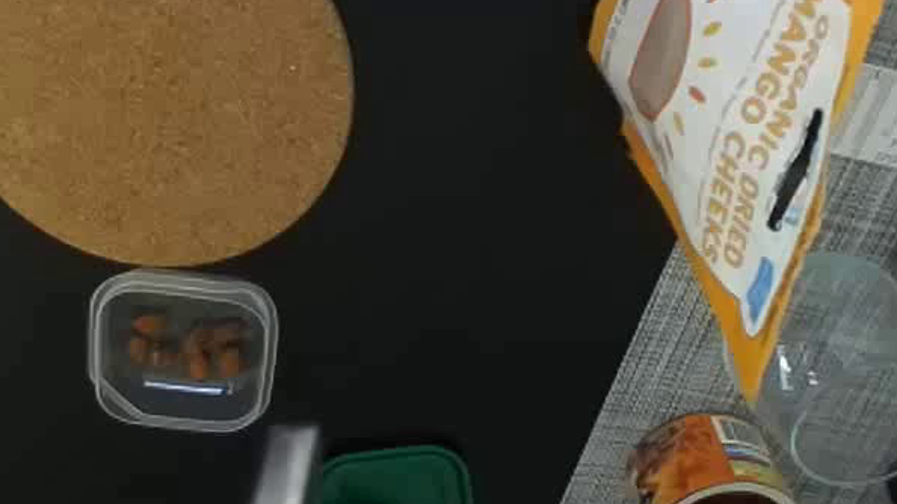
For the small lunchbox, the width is 98mm.
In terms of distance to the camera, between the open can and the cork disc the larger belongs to the open can.
